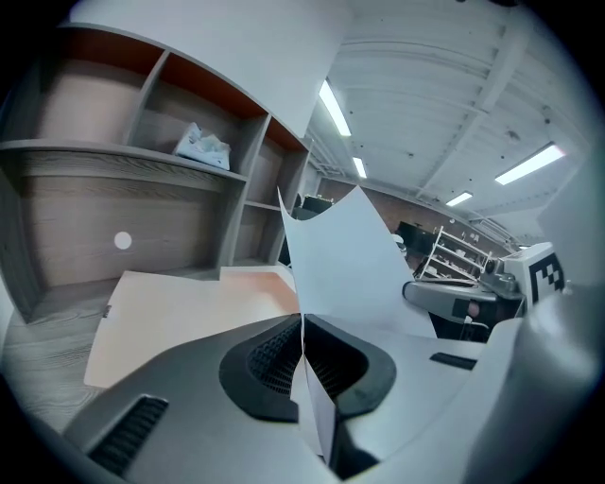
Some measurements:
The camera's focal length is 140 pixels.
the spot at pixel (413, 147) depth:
2.002 metres
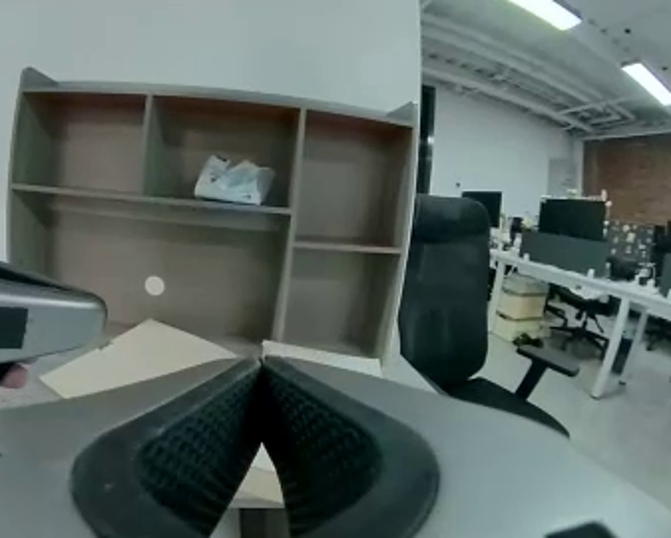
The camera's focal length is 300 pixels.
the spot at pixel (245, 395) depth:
0.098 metres
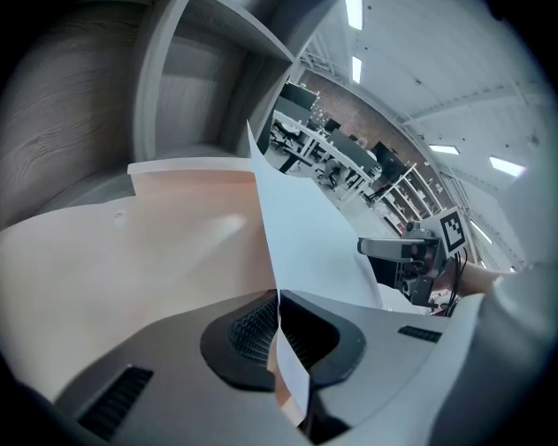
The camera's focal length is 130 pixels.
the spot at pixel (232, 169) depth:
0.201 metres
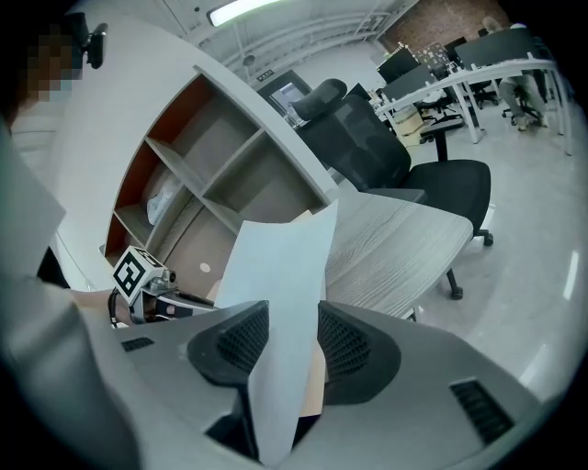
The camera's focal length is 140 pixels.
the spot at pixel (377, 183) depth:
0.652 metres
